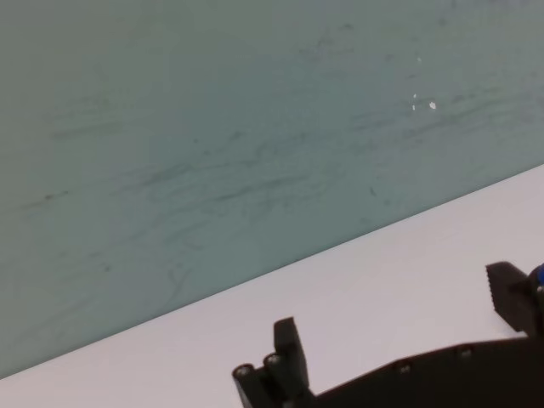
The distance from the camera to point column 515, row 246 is 49.9 cm.
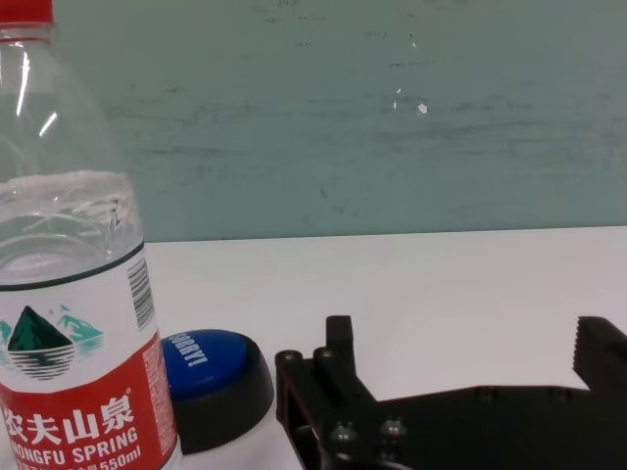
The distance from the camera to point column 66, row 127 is 20.0 cm.
